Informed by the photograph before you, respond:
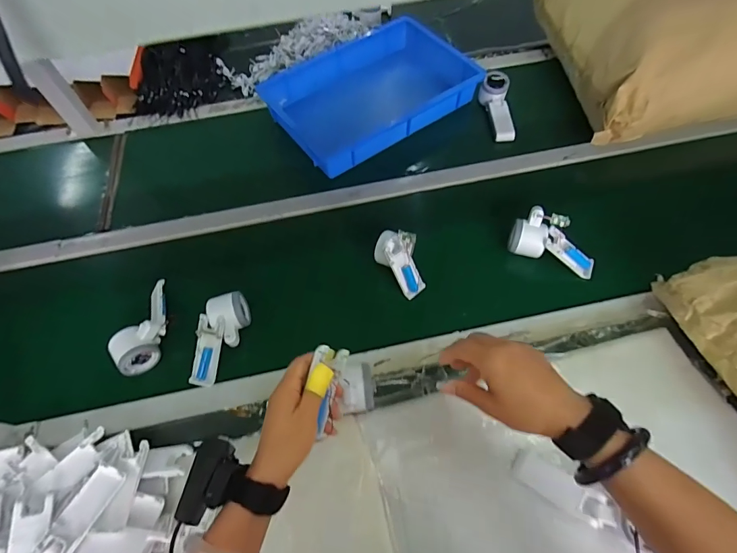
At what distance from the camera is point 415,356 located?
59.0cm

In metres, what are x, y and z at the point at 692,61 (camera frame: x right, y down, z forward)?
(0.574, -0.381, 0.690)

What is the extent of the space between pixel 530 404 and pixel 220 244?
64.2cm

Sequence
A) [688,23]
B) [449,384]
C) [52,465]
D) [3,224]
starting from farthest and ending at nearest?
[3,224] → [688,23] → [52,465] → [449,384]

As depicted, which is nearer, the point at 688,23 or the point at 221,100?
the point at 688,23

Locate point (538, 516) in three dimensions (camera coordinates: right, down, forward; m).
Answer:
(0.205, 0.290, 0.469)

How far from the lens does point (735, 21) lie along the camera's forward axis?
0.68 metres

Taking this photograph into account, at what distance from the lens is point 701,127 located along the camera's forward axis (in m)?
0.77

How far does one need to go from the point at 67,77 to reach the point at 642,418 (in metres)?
1.27

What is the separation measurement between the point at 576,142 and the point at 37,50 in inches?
33.59

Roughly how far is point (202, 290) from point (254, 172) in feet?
0.86

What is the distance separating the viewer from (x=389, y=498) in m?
0.51

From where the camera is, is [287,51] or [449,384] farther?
[287,51]

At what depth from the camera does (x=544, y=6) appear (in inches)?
35.22

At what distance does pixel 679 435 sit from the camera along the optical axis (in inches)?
20.69

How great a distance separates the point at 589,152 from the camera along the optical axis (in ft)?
2.54

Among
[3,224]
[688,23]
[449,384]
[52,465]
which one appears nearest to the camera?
[449,384]

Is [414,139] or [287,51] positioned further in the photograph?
[287,51]

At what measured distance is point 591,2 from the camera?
0.81 m

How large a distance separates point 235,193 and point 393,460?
0.57m

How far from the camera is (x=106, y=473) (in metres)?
0.49

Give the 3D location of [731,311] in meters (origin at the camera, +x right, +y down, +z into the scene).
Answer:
(0.455, 0.044, 0.488)

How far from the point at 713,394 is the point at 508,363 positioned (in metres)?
0.41
